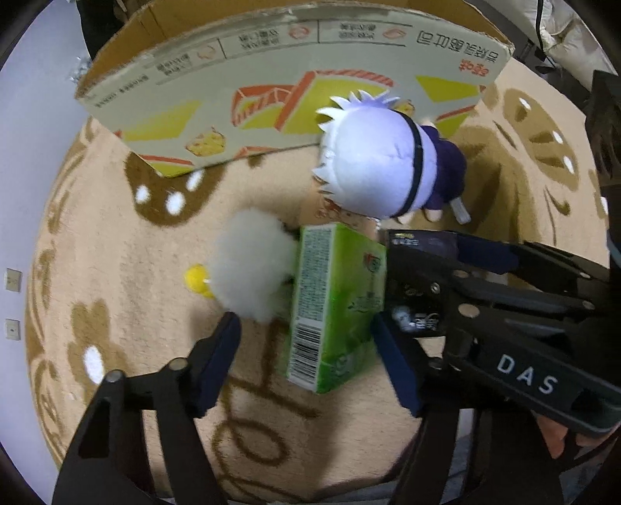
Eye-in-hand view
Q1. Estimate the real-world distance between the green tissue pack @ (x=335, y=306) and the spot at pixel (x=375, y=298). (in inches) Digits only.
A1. 1.2

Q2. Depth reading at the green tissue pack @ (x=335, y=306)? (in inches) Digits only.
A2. 3.7

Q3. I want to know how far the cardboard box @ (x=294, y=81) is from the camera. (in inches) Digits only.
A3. 3.8

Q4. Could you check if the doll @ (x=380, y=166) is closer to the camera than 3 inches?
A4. No.

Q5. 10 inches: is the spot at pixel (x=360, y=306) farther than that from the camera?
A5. No.

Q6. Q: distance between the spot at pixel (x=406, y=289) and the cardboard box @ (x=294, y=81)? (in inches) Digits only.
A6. 4.9

